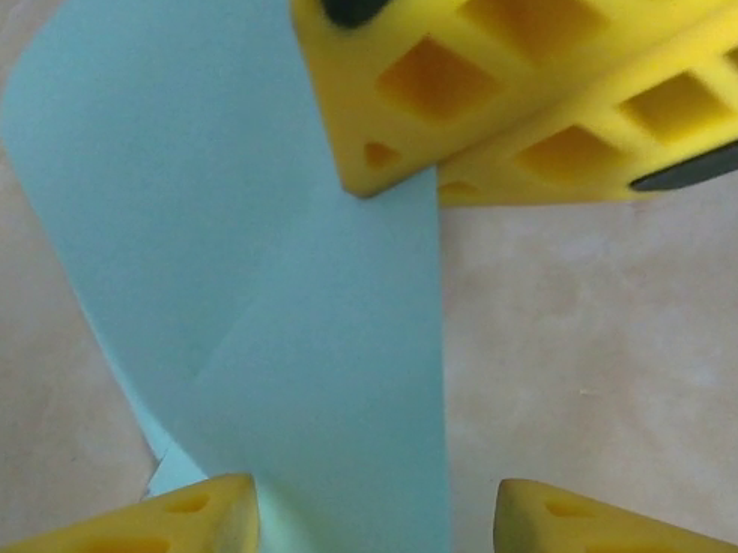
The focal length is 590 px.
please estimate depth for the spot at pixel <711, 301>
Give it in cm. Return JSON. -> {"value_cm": 11.7}
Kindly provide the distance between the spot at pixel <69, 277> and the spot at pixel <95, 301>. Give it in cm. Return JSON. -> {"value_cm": 1.0}
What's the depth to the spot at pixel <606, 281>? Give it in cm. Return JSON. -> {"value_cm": 12.2}
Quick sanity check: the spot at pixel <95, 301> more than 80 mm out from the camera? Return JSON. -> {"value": true}
